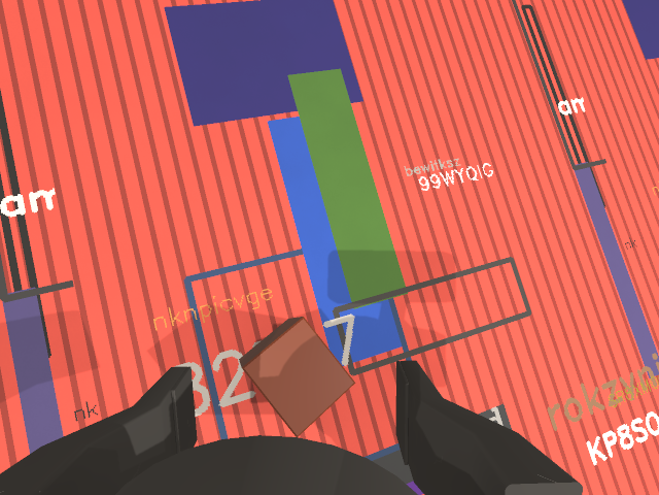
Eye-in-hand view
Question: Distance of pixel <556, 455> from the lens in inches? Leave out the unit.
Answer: 10.9

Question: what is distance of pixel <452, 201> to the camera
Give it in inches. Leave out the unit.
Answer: 11.5

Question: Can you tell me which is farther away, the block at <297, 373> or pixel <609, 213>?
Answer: pixel <609, 213>

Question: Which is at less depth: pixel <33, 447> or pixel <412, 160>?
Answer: pixel <33, 447>

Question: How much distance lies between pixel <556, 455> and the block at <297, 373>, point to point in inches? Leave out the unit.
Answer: 7.9

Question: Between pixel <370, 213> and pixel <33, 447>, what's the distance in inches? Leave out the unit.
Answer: 8.9

